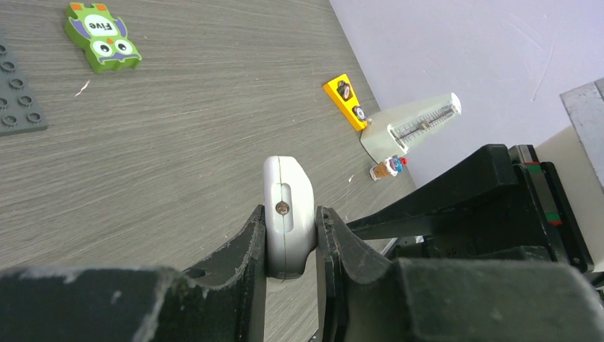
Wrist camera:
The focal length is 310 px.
How far back from the lens is the point at x=347, y=269? Tell me briefly.
7.2 cm, roughly.

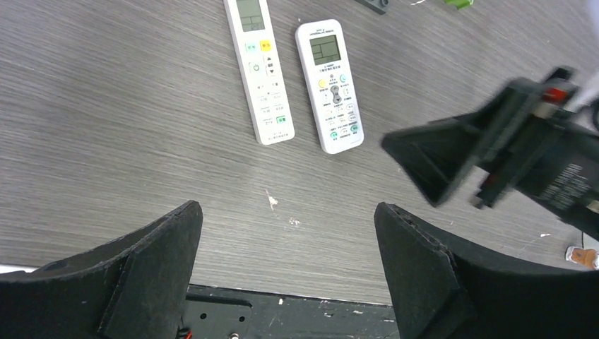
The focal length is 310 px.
How far back from the lens is the point at x=116, y=100? Tell me briefly.
25.9 cm, roughly.

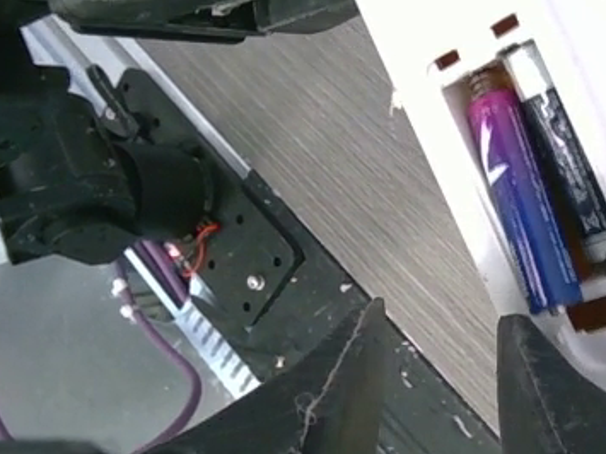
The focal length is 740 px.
How far back from the lens is the point at x=345, y=203? Tell me briefly.
45.2 cm, roughly.

